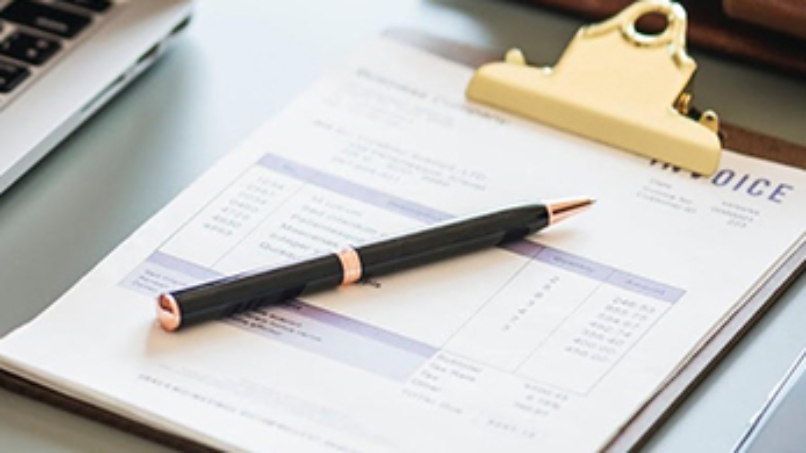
### Figure out the length of the gold clipboard clip. In cm, please.
6.6 centimeters

### Give the true size of the black pen at (356, 263) along its longest axis. In cm, please.
11.2 centimeters

### Need depth of the black pen at (356, 263) from the camera. In cm, please.
84.6 centimeters

### Say the depth of the gold clipboard clip. In cm, please.
92.5 centimeters

